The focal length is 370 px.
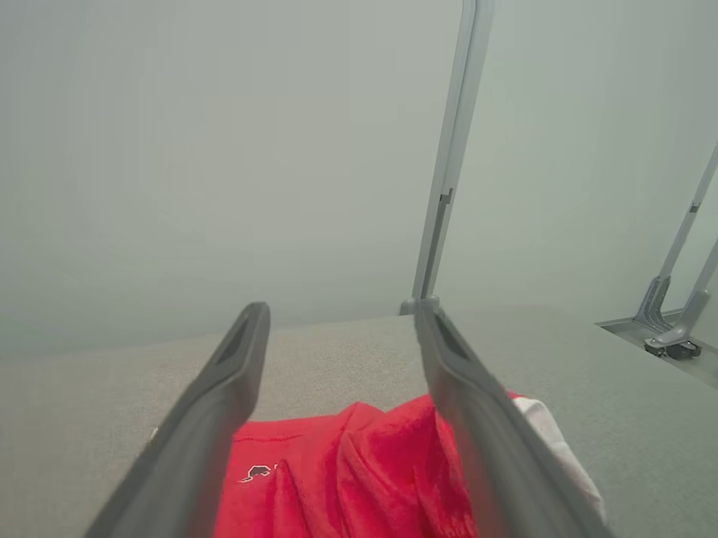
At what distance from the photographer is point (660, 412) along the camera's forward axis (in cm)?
38.2

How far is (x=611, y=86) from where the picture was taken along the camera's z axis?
87.5 cm

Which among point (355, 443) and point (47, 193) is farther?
point (47, 193)

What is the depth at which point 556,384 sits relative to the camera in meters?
0.408

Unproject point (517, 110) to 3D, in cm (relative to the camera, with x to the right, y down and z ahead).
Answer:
(34.0, -33.9, 80.5)

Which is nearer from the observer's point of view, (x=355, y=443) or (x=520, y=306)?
(x=355, y=443)

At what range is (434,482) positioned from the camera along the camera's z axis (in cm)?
20.2

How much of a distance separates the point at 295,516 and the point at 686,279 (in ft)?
5.234

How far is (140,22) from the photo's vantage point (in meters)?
0.508

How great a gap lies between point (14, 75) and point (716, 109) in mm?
1630

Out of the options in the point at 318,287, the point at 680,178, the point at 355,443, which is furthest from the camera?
the point at 680,178

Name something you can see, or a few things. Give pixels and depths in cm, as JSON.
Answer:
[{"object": "red garment", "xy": [349, 463], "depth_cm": 21.7}]

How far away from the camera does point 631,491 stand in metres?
0.284

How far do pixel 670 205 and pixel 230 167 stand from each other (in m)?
1.313

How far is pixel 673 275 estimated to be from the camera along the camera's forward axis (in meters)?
1.312

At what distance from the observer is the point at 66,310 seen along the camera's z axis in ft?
2.010

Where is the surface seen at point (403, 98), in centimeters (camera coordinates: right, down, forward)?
(8.3, -31.9, 70.0)

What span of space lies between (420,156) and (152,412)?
65.2 cm
